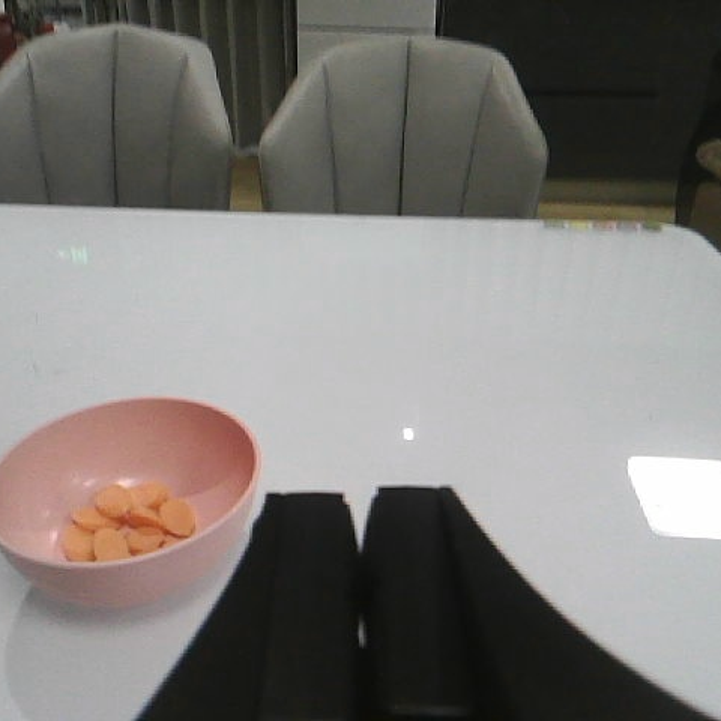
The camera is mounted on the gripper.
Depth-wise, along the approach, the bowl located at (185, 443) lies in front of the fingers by 28.5 cm.
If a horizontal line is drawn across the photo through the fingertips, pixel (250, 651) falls below it.
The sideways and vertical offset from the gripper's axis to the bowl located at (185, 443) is 9.7 cm to the left and 13.5 cm down.
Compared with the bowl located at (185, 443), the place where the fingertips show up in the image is lower.
